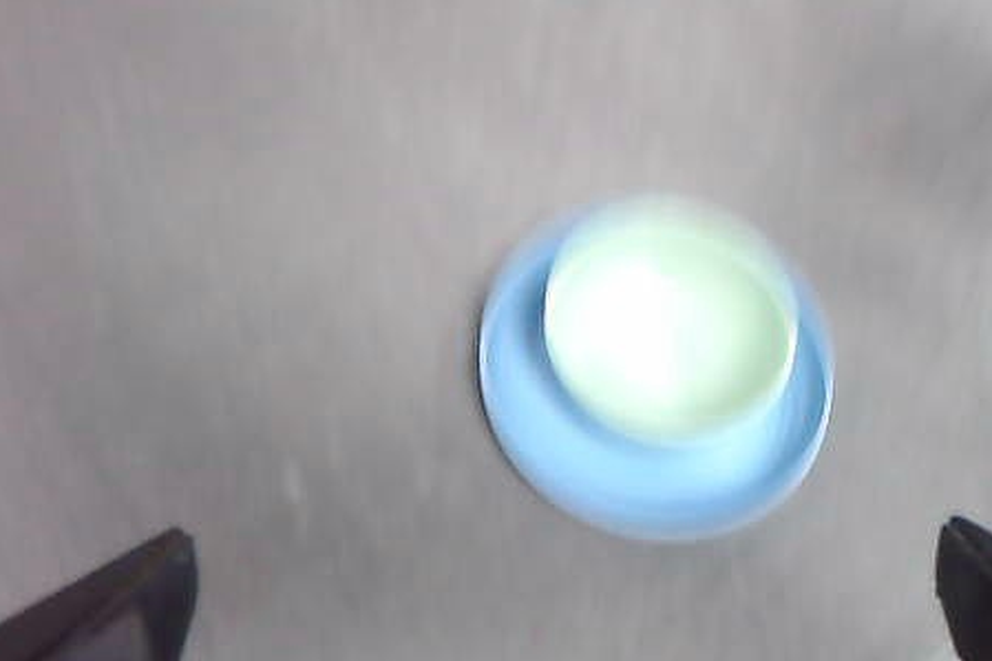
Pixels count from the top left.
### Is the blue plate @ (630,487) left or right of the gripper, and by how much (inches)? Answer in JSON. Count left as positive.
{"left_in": -1.2}

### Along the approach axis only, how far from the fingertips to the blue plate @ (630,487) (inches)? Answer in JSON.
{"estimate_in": 14.5}

